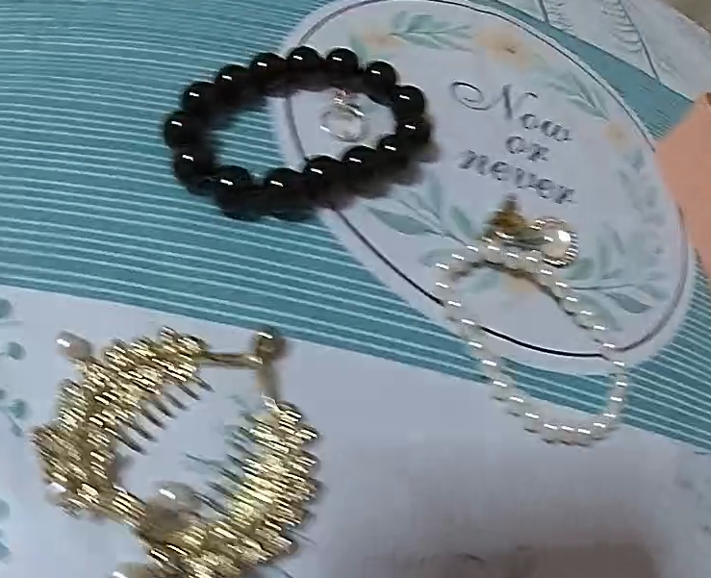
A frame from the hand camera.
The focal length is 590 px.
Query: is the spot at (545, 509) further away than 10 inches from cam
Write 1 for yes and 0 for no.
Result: 0
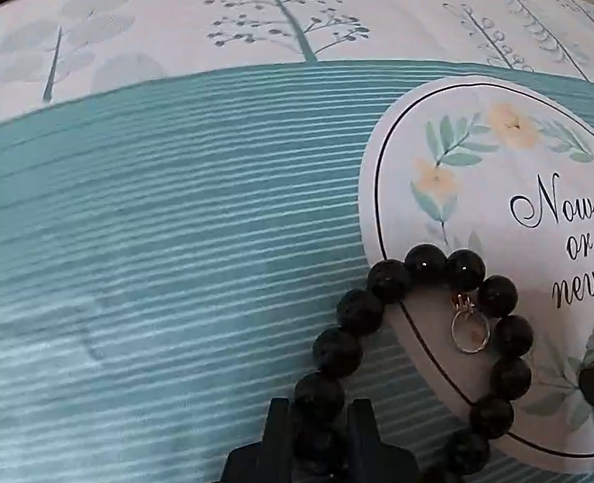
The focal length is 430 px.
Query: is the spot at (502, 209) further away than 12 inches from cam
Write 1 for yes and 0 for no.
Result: 0
